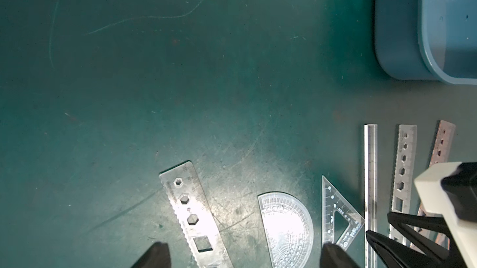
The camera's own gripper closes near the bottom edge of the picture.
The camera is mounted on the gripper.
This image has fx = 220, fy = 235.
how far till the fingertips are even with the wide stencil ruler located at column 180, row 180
10.2 cm
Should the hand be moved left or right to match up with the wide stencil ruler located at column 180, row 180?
left
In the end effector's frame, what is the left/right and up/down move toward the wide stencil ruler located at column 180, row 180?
left: 6.1 cm / down: 4.1 cm
